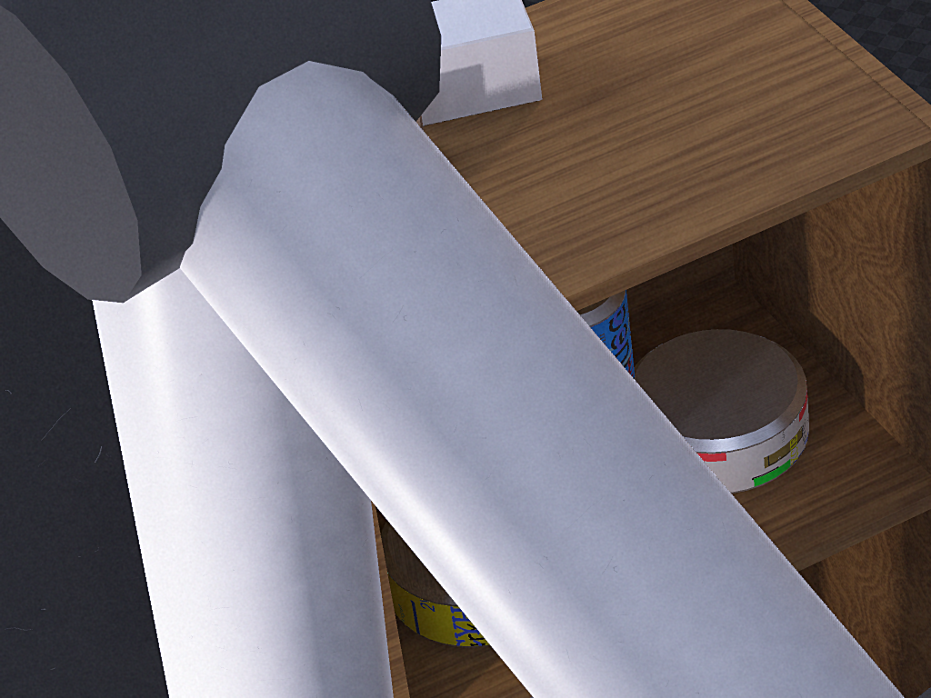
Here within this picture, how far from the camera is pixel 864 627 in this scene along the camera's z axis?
1.57m

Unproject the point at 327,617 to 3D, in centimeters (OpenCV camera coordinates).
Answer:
(-4.6, 8.9, 102.0)

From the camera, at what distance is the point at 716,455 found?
1.41 meters

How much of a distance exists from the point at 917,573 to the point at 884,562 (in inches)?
1.35

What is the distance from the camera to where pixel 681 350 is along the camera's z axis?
1.46 metres

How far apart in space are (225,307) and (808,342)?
666 mm

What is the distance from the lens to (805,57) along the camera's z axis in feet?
4.38

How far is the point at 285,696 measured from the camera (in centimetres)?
103.7

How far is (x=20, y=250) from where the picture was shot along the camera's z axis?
1.97 meters

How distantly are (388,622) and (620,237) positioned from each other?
0.617 ft

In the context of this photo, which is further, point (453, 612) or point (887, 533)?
point (887, 533)

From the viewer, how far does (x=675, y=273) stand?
152.2cm

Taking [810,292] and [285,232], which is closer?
[285,232]

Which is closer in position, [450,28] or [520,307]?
[520,307]

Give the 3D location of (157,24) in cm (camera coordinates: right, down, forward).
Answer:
(-8.3, -8.8, 83.6)

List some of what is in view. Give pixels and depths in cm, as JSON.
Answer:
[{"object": "block", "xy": [484, 58], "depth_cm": 131.3}]

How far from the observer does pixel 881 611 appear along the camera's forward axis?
60.66 inches

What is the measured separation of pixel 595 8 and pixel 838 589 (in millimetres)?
365
